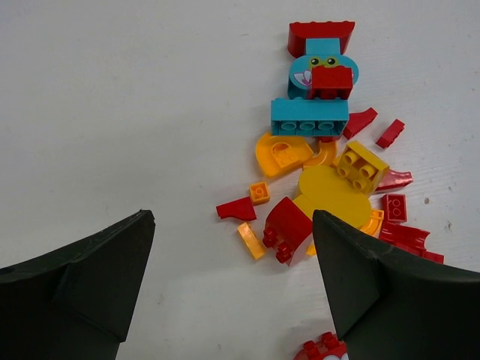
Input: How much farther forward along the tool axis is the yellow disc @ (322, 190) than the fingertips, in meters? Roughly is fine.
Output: approx. 0.06 meters
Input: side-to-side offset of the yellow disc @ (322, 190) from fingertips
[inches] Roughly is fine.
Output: right 3 inches
